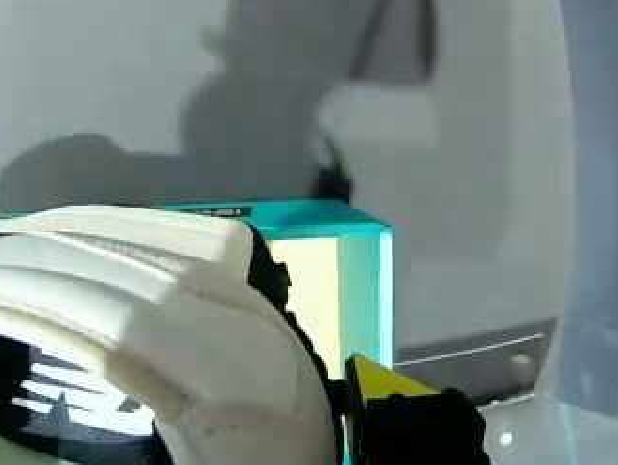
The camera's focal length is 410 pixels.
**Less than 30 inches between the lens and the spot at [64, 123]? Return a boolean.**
True

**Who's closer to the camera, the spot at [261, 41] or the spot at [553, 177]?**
The spot at [261, 41].

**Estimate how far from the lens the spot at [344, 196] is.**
Approx. 14.6 inches.

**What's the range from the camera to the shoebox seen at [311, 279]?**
Approx. 14.7 inches.

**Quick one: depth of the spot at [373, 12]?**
Approx. 13.5 inches.

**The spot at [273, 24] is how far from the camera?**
Approx. 13.2 inches.

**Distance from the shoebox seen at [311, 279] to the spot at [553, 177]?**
Approx. 11.4 inches.

